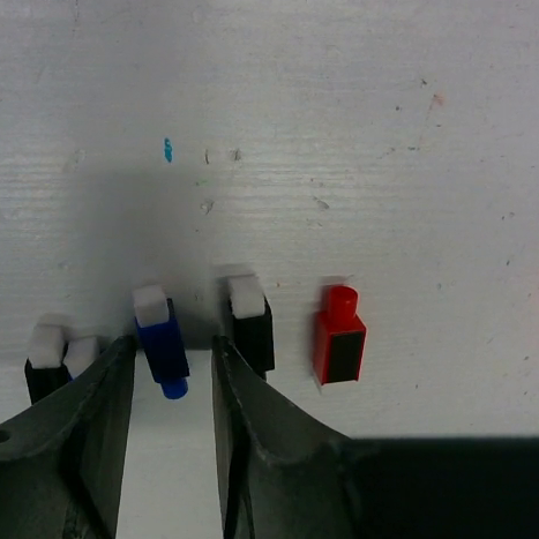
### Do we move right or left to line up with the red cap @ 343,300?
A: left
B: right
B

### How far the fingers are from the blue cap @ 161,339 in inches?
0.5 in

